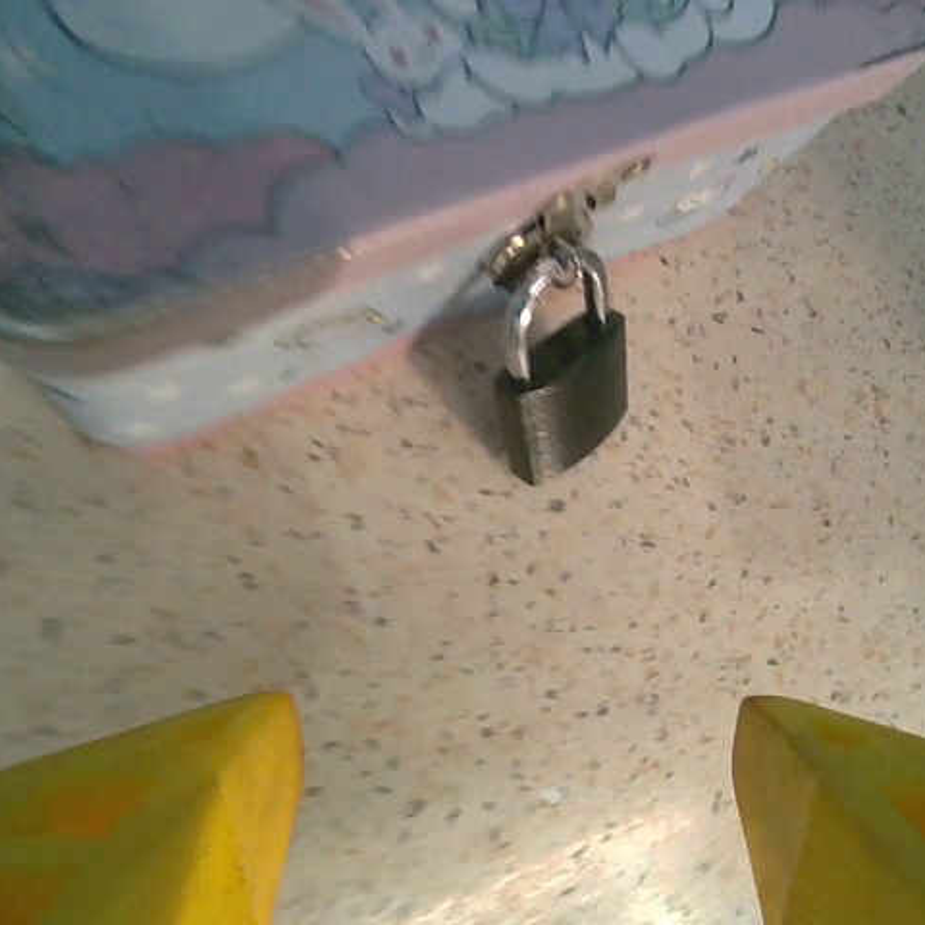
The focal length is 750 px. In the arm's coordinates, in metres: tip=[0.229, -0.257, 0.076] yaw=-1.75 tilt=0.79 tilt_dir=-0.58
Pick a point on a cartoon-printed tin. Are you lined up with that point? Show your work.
Cartoon-printed tin: at (182, 207)
Going straight down, the gripper lands at: (398, 699)
Offset right in the picture: about -0.044 m
Offset up in the picture: about 0.059 m
Picture right, in the arm's axes = (cos(yaw), sin(yaw)) = (cos(-1.75), sin(-1.75)) = (-0.178, -0.984)
Picture up, in the arm's axes = (-sin(yaw), cos(yaw)) = (0.984, -0.178)
Move = offset right * picture right + offset up * picture up = -0.044 * (-0.178, -0.984) + 0.059 * (0.984, -0.178) = (0.066, 0.033) m
Goal = tip + move = (0.229, -0.257) + (0.066, 0.033) = (0.295, -0.224) m
Distance to move = sqrt(0.066^2 + 0.033^2) = 0.074 m
Lined up (within 0.02 m)? 0.074 >= 0.02, so no
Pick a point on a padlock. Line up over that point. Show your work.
Padlock: at (563, 390)
Going straight down, the gripper lands at: (398, 699)
Offset right in the picture: about 0.025 m
Offset up in the picture: about 0.060 m
Picture right, in the arm's axes = (cos(yaw), sin(yaw)) = (cos(-1.75), sin(-1.75)) = (-0.178, -0.984)
Picture up, in the arm's axes = (-sin(yaw), cos(yaw)) = (0.984, -0.178)
Move = offset right * picture right + offset up * picture up = 0.025 * (-0.178, -0.984) + 0.060 * (0.984, -0.178) = (0.055, -0.035) m
Goal = tip + move = (0.229, -0.257) + (0.055, -0.035) = (0.284, -0.292) m
Distance to move = sqrt(0.055^2 + (-0.035)^2) = 0.065 m
Lined up already (within 0.02 m)? 0.065 >= 0.02, so no
